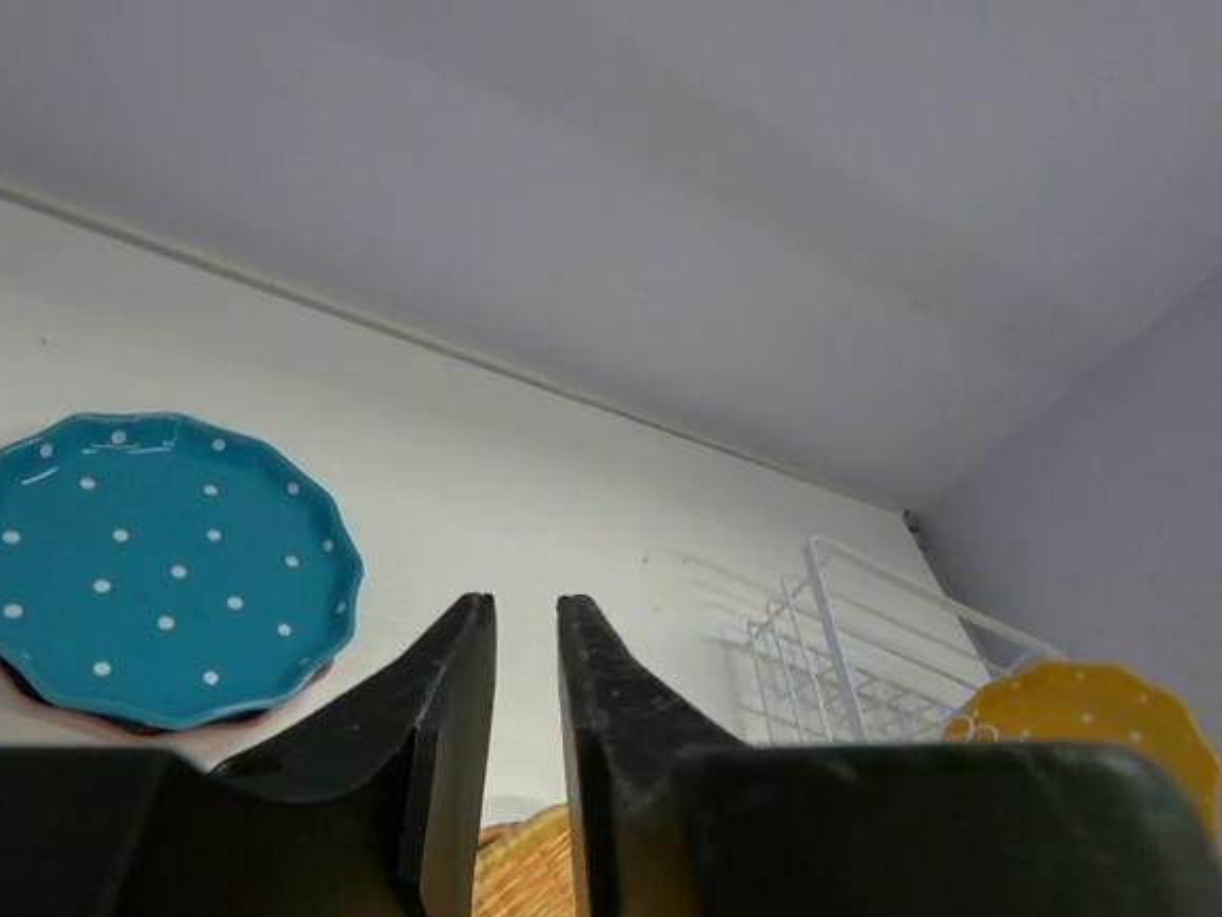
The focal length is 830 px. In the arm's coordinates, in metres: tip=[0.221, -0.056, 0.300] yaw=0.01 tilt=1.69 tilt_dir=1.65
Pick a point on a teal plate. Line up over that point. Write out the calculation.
Teal plate: pixel (161, 574)
Where the gripper would land: below the picture
Offset right in the picture ≈ -0.076 m
Offset up in the picture ≈ 0.189 m
Picture right, in the arm's axes = (cos(yaw), sin(yaw)) = (cos(0.01), sin(0.01)) = (1.000, 0.010)
Picture up, in the arm's axes = (-sin(yaw), cos(yaw)) = (-0.010, 1.000)
Move = offset right × picture right + offset up × picture up = -0.076 × (1.000, 0.010) + 0.189 × (-0.010, 1.000) = (-0.078, 0.188) m
Target = tip + move = (0.221, -0.056) + (-0.078, 0.188) = (0.143, 0.132) m
Length of the move = √((-0.078)² + 0.188²) = 0.204 m
Lined up before the move (within 0.02 m)? 0.204 ≥ 0.02, so no
